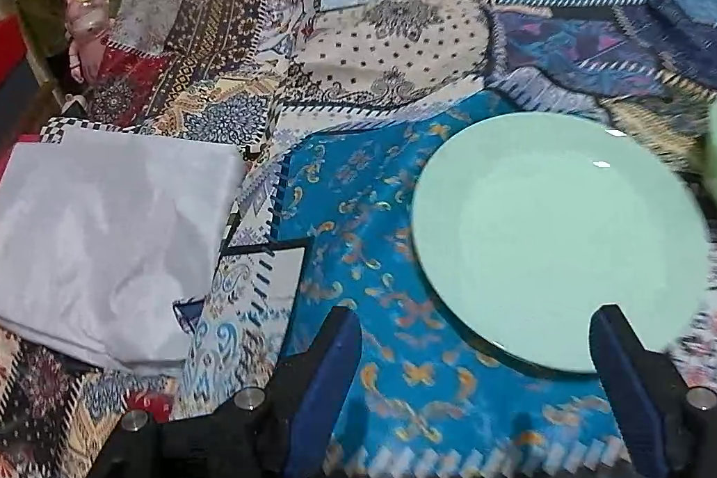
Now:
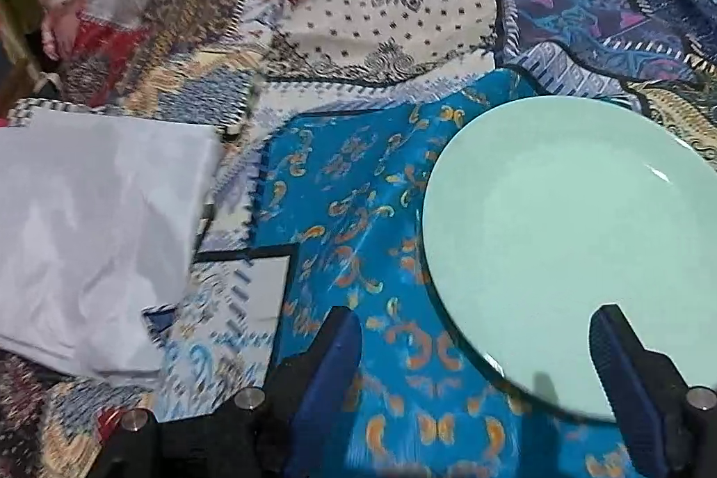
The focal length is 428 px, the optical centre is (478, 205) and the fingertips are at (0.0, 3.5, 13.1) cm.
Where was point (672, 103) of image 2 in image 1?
[636, 114]
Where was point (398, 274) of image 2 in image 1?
[393, 255]
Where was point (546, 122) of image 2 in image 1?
[519, 134]
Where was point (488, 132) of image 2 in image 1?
[470, 143]
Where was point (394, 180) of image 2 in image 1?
[391, 182]
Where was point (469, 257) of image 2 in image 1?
[451, 242]
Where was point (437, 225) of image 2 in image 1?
[425, 217]
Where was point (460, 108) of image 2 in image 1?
[446, 124]
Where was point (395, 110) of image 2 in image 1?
[394, 127]
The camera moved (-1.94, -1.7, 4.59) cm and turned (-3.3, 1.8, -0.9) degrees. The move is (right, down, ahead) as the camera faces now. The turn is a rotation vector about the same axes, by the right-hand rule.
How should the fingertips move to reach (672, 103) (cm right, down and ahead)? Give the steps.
Match in image 1: (636, 114)
Lens distortion: too large to triangulate
Depth ≈ 27.1 cm
Right of the camera ≈ 13.5 cm
Down from the camera ≈ -7.1 cm
Offset = (right, down, depth) - fingertips = (13.5, -7.1, 27.1) - (0.0, 3.5, 13.1) = (13.5, -10.6, 14.0) cm
Between the fingers? no
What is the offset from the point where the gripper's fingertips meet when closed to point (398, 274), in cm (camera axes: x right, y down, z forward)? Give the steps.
Match in image 1: (393, 255)
Lens distortion: small
Without the rotation = (393, 255) rotated by (3.3, -1.8, 0.9) degrees = (379, 229)
Shift in y = 229 - 274 = -45 px
Pixels from centre = 229 - 205 = 24 px
Depth = (focal length · move down - pixels from centre · move ahead) / shift = (428 · (-1.7) - 24 · 4.59) / (-45) = (-727.6 - 110.16) / (-45) = -837.76 / (-45) = 18.6 cm
Right of the camera = (x - centre x) · depth / focal length = (398 - 478) · 18.6 / 428 = -3.5 cm
Down from the camera = (y - centre y) · depth / focal length = (274 - 205) · 18.6 / 428 = 3.0 cm
Offset = (right, down, depth) - fingertips = (-3.5, 3.0, 18.6) - (0.0, 3.5, 13.1) = (-3.5, -0.5, 5.5) cm
Between the fingers? no
